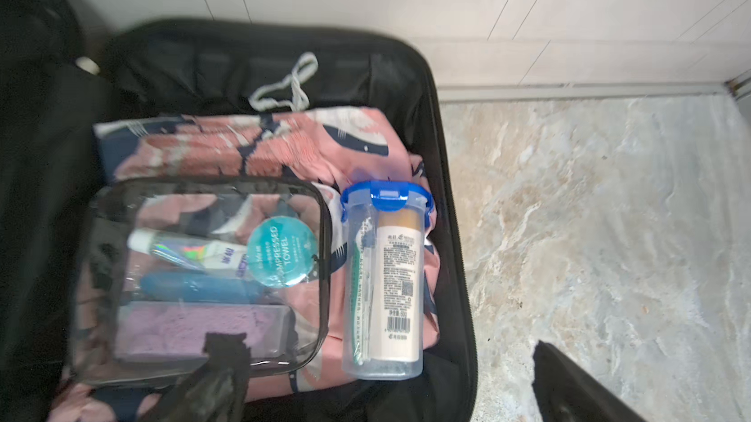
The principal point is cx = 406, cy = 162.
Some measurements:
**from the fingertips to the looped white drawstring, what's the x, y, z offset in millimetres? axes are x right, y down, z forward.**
-97, -161, 232

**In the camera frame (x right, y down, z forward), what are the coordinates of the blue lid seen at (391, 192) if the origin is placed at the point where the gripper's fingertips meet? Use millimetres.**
-2, -40, 167

